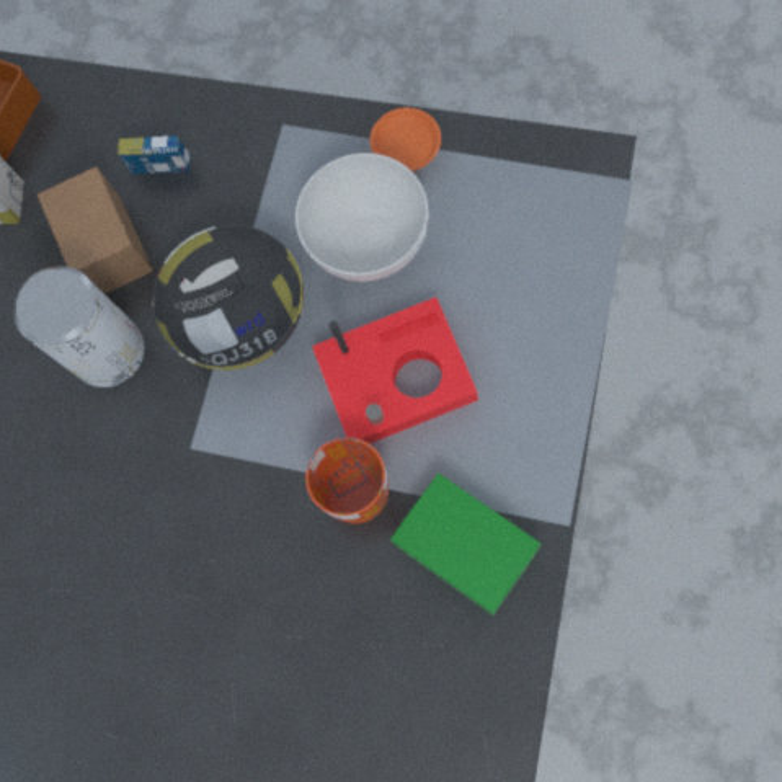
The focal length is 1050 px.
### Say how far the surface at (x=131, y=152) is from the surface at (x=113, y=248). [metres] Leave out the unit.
0.105

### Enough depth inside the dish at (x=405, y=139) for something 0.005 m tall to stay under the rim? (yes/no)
Yes

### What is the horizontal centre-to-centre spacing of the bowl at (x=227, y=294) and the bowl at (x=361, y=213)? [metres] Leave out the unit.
0.133

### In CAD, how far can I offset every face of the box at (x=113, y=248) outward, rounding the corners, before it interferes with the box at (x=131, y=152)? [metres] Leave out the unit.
0.025

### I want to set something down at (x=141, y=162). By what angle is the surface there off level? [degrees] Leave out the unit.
90

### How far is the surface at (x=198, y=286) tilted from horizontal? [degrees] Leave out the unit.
42

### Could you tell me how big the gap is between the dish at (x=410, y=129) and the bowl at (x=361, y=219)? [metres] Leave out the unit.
0.019

